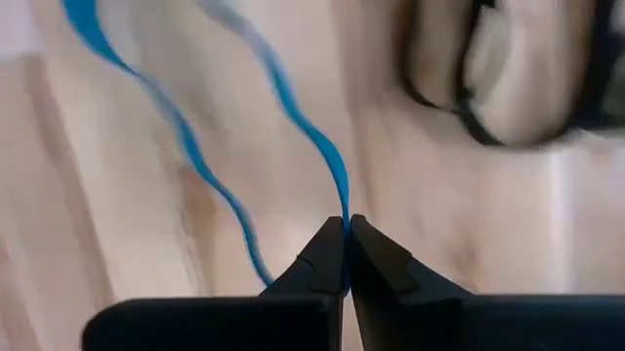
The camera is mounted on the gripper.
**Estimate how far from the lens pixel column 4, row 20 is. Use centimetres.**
13.1 cm.

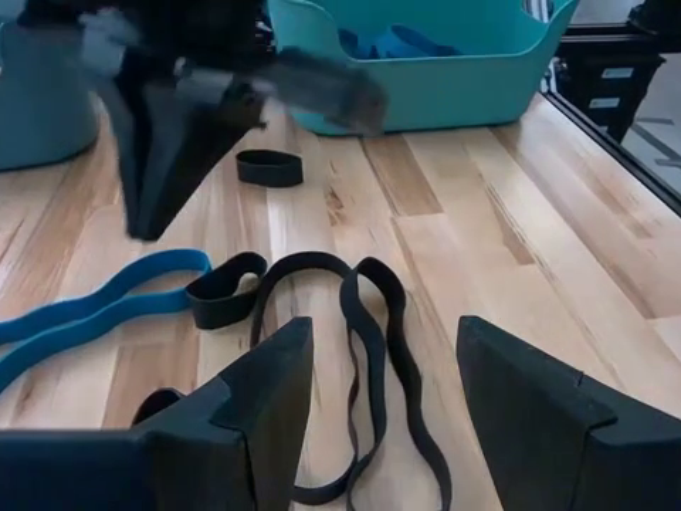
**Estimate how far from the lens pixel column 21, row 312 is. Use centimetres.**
27.1 cm.

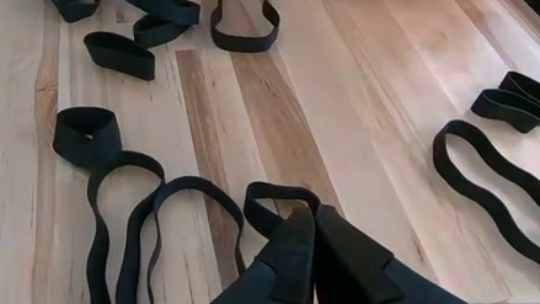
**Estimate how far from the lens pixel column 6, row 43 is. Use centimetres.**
31.1 cm.

